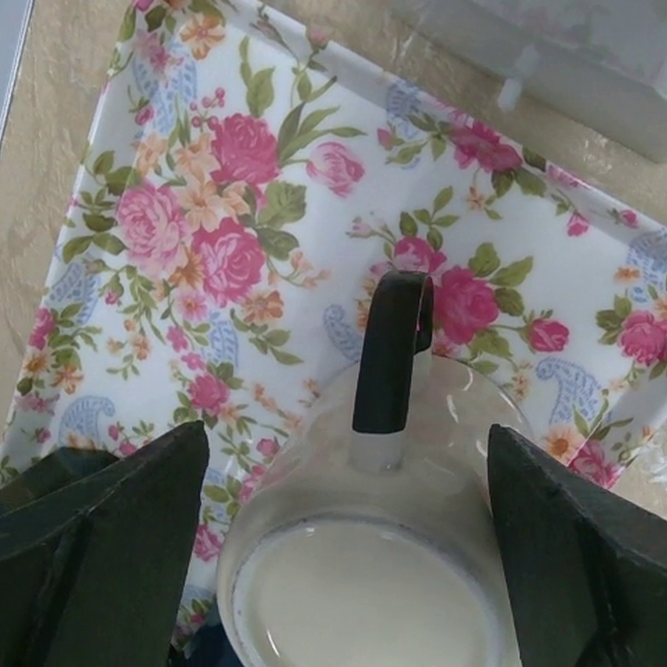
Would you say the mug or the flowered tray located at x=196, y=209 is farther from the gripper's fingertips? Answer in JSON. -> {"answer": "flowered tray"}
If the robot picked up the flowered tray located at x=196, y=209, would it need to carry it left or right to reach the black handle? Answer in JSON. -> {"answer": "right"}
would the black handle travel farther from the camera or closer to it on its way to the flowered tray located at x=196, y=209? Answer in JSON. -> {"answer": "farther"}
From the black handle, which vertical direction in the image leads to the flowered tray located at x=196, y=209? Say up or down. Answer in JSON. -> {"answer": "up"}
